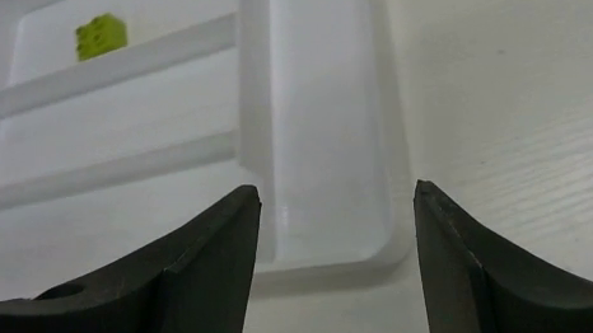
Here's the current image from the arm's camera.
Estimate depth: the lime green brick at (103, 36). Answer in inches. 14.5 inches
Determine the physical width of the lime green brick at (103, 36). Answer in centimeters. 3.6 centimeters
